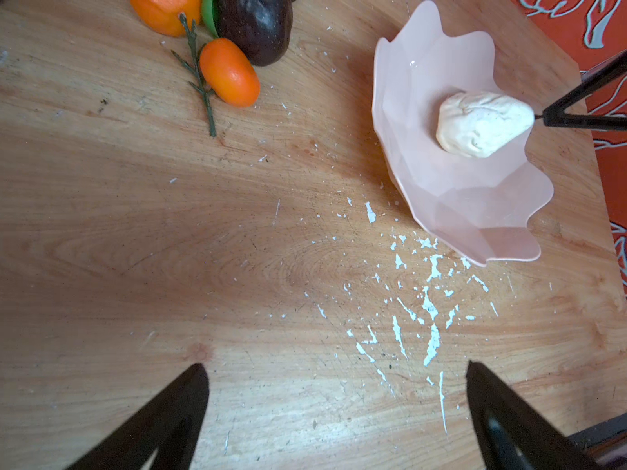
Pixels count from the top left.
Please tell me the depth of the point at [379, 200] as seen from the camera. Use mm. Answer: 263 millimeters
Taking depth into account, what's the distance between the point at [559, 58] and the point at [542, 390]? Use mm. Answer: 665 millimeters
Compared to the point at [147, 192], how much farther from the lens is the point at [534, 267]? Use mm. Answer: 175 millimeters
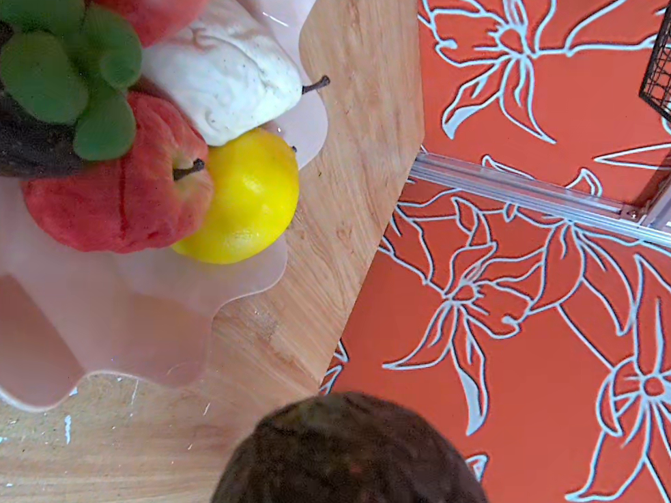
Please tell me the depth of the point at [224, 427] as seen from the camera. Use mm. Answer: 450 millimeters
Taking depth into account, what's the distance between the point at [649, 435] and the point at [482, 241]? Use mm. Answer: 369 millimeters
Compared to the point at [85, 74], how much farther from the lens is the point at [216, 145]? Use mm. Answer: 116 millimeters
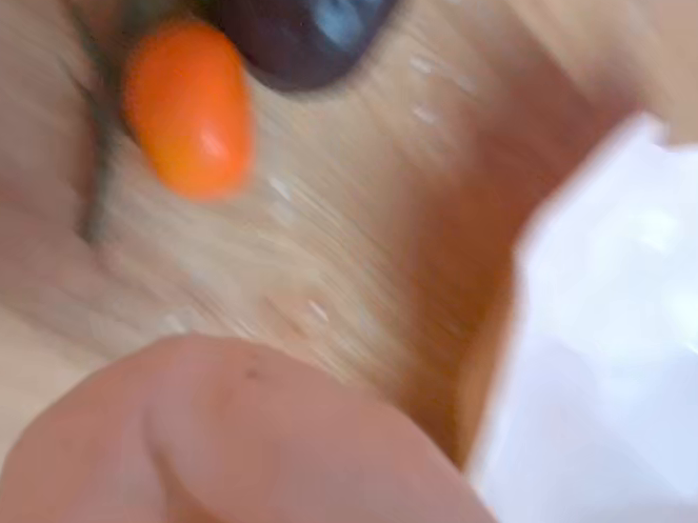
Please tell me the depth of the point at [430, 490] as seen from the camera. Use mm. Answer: 84 millimeters
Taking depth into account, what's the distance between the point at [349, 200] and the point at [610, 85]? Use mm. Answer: 180 millimeters
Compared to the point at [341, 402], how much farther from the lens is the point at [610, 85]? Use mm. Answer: 278 millimeters
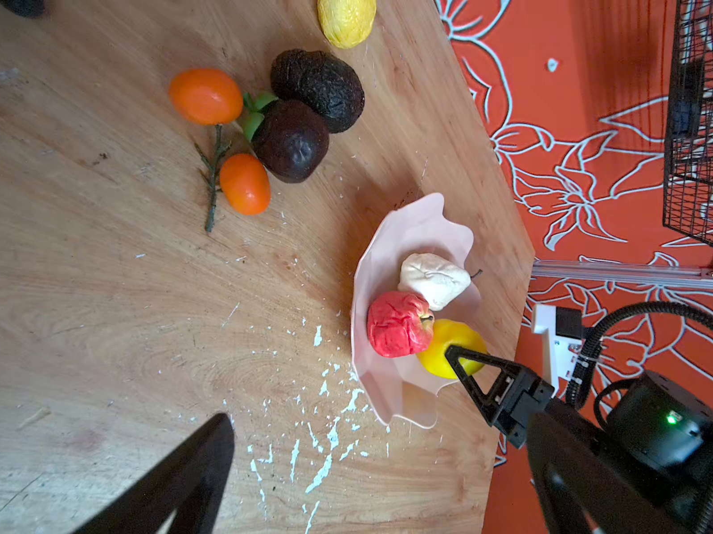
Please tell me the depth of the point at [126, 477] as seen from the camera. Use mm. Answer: 216 millimeters
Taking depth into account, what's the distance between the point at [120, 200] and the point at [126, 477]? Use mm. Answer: 172 millimeters
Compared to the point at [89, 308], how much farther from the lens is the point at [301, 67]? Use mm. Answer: 41 millimeters
